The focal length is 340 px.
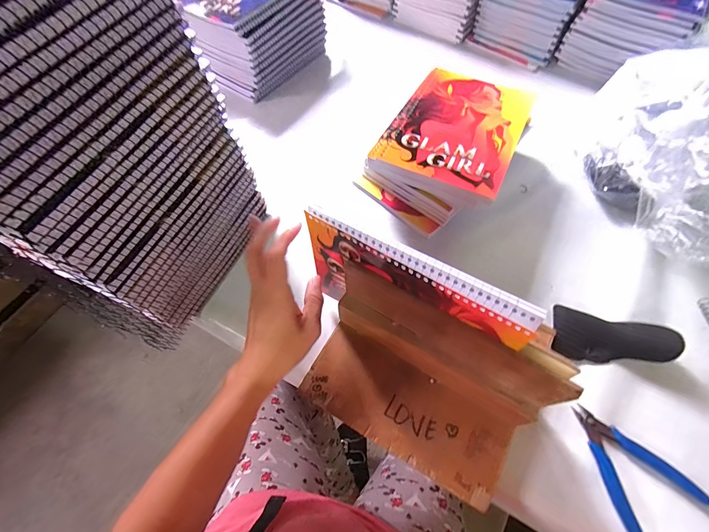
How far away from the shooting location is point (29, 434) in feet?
3.47

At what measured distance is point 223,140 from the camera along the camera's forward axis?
356mm

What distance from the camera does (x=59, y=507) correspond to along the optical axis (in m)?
0.99

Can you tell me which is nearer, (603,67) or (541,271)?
(541,271)

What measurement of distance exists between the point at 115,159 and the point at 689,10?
0.75 m

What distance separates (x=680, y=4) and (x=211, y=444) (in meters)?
0.83

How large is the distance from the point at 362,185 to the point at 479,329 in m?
0.31

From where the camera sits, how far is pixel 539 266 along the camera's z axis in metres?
0.43

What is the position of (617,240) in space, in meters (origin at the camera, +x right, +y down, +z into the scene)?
(0.344, -0.033, 0.444)

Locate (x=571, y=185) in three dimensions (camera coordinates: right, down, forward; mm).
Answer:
(324, -119, 509)

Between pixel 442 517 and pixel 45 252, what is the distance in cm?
52.4

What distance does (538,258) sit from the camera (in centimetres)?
43.9

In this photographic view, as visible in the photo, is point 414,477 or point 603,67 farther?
point 603,67

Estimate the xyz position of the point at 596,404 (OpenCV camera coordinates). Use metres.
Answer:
(0.251, 0.145, 0.350)

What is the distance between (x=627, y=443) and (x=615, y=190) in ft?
0.99

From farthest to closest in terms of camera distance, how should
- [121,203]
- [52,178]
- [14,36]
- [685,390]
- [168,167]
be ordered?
1. [685,390]
2. [168,167]
3. [121,203]
4. [52,178]
5. [14,36]

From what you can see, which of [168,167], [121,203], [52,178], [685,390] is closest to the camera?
[52,178]

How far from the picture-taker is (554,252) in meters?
0.44

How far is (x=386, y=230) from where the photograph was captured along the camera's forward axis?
0.46m

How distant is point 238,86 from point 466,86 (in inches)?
14.30

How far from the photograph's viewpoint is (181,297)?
374mm

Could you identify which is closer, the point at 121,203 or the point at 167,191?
the point at 121,203

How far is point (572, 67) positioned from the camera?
60.6 centimetres
